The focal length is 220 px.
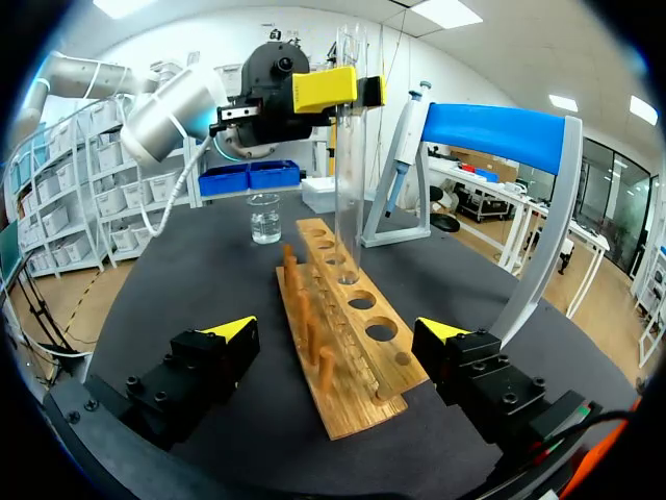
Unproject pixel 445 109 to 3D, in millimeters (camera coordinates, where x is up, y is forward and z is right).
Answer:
(194, 247, 157)

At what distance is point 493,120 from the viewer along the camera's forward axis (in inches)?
7.14

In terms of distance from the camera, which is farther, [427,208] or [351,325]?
[427,208]

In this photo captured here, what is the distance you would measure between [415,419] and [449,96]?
371.7 centimetres

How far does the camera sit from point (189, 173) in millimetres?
1417

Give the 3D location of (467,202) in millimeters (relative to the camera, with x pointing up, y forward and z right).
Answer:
(592, 2751, 1889)

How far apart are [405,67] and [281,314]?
3.146 metres

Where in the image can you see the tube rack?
(349, 334)

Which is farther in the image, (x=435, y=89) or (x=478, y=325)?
(x=435, y=89)

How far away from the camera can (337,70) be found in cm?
9.2

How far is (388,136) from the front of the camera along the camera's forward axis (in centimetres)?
246.0

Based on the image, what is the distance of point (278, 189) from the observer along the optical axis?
171.9cm

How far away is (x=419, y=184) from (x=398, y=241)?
0.402 feet

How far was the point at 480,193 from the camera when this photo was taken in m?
2.694

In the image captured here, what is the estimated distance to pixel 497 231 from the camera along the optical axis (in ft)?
8.283

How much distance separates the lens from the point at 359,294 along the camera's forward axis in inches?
6.61

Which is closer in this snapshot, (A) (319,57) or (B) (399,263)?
(B) (399,263)

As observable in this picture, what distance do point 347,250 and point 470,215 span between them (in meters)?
3.419

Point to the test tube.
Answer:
[349, 156]

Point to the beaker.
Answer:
(264,219)
